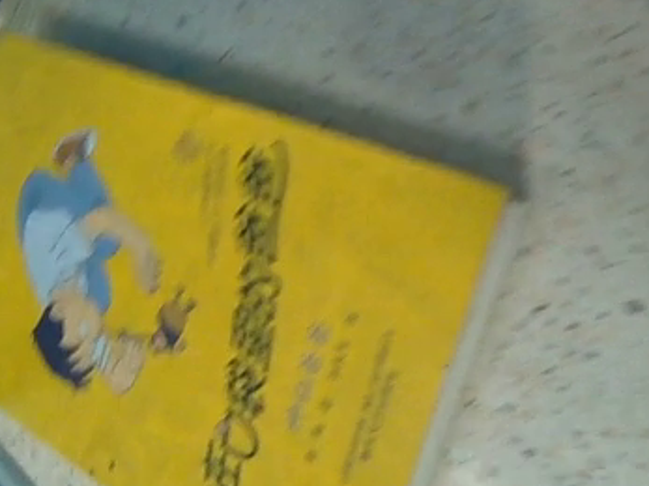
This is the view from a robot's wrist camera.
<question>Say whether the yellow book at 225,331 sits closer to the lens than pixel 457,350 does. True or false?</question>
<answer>false</answer>
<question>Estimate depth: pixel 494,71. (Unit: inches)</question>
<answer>7.8 in.</answer>
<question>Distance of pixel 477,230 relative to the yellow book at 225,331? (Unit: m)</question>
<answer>Somewhere around 0.088 m.</answer>
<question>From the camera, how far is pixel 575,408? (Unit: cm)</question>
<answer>The camera is 18.3 cm from pixel 575,408.</answer>
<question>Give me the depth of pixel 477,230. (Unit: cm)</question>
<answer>Estimated at 18.1 cm.</answer>
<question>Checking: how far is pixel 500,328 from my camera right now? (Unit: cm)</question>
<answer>I'd say 19.4 cm.</answer>
